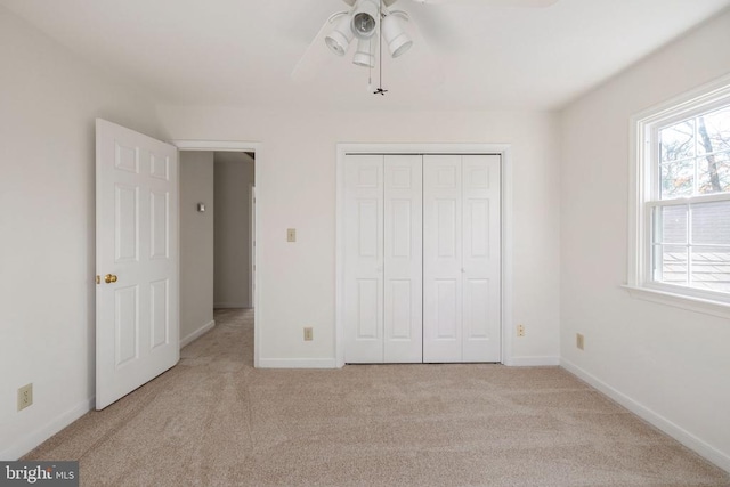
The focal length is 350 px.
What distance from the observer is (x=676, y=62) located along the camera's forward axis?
2037 millimetres

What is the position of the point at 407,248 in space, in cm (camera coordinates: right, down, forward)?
(40, 4, 324)

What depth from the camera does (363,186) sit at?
3.23 m

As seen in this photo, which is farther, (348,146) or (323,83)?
(348,146)

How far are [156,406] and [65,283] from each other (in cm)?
100

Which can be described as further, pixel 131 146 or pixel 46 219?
pixel 131 146

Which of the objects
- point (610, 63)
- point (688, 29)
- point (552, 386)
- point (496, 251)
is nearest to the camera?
point (688, 29)

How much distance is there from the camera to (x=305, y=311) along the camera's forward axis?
319 cm

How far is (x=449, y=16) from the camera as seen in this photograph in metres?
1.79

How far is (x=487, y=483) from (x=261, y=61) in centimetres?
273

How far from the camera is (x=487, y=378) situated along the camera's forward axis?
2.91m

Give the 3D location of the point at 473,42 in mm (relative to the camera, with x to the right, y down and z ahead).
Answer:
(639, -1178, 2059)

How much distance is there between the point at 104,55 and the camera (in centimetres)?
224

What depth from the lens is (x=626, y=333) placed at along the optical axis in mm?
2445

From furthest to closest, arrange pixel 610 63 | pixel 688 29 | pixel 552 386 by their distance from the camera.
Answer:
pixel 552 386
pixel 610 63
pixel 688 29

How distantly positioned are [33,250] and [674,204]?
3738 millimetres

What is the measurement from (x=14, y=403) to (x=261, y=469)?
1.36 metres

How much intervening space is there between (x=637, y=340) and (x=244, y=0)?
3089mm

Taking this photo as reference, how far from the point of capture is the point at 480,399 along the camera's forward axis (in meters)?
2.52

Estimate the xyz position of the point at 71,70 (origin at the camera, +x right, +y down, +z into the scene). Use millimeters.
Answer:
(-1840, -1086, 2197)

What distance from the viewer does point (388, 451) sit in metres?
1.93

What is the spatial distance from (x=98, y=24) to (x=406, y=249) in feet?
8.49

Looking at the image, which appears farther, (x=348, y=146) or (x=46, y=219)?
(x=348, y=146)
